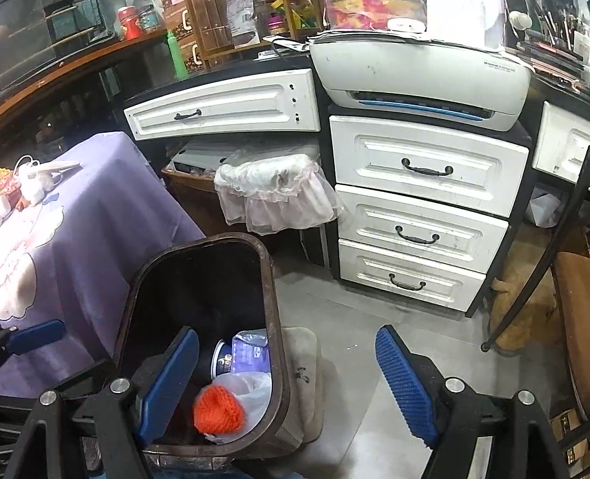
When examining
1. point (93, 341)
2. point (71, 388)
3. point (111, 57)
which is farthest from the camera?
point (111, 57)

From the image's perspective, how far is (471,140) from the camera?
42.8 centimetres

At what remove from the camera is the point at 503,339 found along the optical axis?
23.18 inches

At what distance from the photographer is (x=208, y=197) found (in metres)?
0.97

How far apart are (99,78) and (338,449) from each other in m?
2.57

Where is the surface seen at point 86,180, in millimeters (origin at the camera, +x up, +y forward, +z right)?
(76, 261, -251)

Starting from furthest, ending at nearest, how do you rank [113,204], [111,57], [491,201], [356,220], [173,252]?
[111,57] > [356,220] > [491,201] > [173,252] > [113,204]

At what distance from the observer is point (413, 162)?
20.78 inches

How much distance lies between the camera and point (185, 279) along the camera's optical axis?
0.42m

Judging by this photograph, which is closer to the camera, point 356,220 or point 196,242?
point 196,242

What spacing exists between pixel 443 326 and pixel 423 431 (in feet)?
2.77

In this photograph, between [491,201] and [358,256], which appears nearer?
[491,201]

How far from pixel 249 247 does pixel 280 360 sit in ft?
0.59

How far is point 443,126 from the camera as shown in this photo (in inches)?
17.68

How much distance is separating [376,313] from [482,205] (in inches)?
19.10

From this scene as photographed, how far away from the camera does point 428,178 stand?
0.54 metres

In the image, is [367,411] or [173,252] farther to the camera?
[367,411]

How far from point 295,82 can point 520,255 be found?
76.6 centimetres

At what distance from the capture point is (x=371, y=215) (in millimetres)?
667

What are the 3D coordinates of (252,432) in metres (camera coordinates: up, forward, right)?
(-0.165, 0.194, -0.036)

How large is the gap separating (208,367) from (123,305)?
0.25m

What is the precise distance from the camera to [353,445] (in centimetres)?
54.8

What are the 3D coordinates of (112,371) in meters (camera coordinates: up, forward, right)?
(-0.082, 0.132, -0.115)
